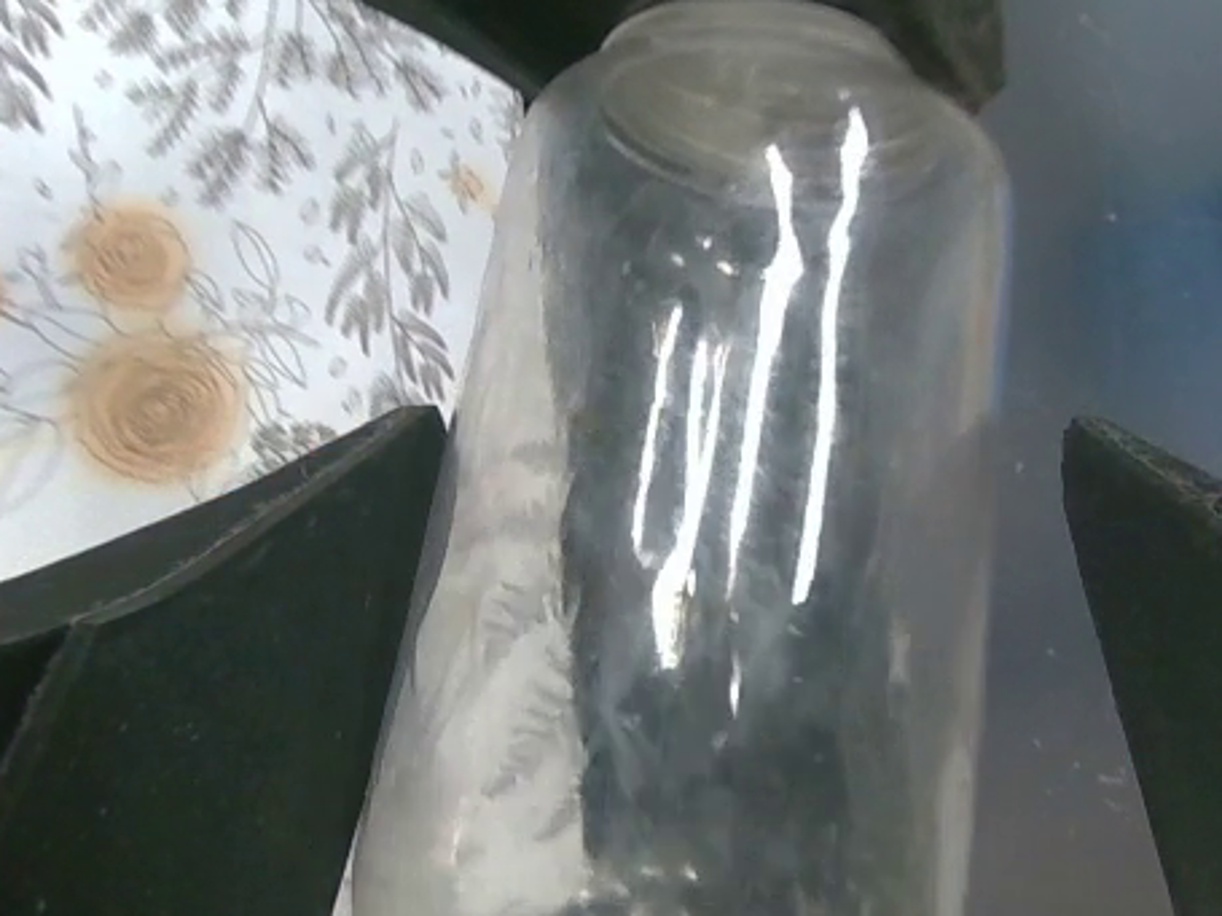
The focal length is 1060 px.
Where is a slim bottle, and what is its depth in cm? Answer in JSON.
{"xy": [683, 723], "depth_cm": 9.8}
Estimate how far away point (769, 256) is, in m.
0.112
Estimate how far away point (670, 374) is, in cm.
10.8
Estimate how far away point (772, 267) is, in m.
0.112
